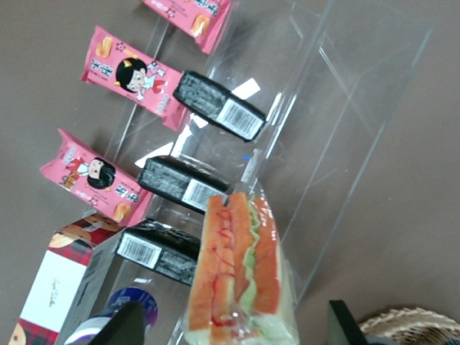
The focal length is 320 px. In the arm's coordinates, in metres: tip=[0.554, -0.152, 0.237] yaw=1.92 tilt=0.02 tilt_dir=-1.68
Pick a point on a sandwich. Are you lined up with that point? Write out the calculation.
Sandwich: at (239, 285)
Spot straight below the gripper: (238, 303)
Error right in the picture ≈ 0.000 m
Error up in the picture ≈ 0.005 m
Picture right, in the arm's axes = (cos(yaw), sin(yaw)) = (cos(1.92), sin(1.92)) = (-0.342, 0.940)
Picture up, in the arm's axes = (-sin(yaw), cos(yaw)) = (-0.940, -0.342)
Move = error right × picture right + error up × picture up = 0.000 × (-0.342, 0.940) + 0.005 × (-0.940, -0.342) = (-0.005, -0.002) m
Target = tip + move = (0.554, -0.152) + (-0.005, -0.002) = (0.549, -0.154) m
Length of the move = √((-0.005)² + (-0.002)²) = 0.005 m
Lined up (within 0.02 m)? 0.005 < 0.02, so yes
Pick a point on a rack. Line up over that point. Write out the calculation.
Rack: at (336, 121)
Spot straight below the gripper: (238, 303)
Error right in the picture ≈ 0.101 m
Error up in the picture ≈ 0.113 m
Picture right, in the arm's axes = (cos(yaw), sin(yaw)) = (cos(1.92), sin(1.92)) = (-0.342, 0.940)
Picture up, in the arm's axes = (-sin(yaw), cos(yaw)) = (-0.940, -0.342)
Move = error right × picture right + error up × picture up = 0.101 × (-0.342, 0.940) + 0.113 × (-0.940, -0.342) = (-0.141, 0.056) m
Target = tip + move = (0.554, -0.152) + (-0.141, 0.056) = (0.413, -0.096) m
Length of the move = √((-0.141)² + 0.056²) = 0.152 m
Lined up to begin with (within 0.02 m)? 0.152 ≥ 0.02, so no
